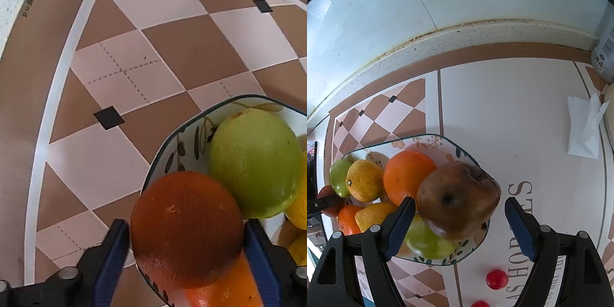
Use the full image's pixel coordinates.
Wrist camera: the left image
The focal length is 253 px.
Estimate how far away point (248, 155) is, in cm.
11.8
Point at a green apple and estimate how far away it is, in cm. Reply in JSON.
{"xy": [255, 162], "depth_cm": 11.7}
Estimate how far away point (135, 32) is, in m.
0.15
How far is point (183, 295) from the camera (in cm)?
14.5
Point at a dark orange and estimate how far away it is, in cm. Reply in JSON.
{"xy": [187, 228], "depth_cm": 9.1}
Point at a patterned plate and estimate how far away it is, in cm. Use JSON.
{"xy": [183, 148], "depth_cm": 14.2}
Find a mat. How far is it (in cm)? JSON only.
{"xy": [183, 43], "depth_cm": 15.5}
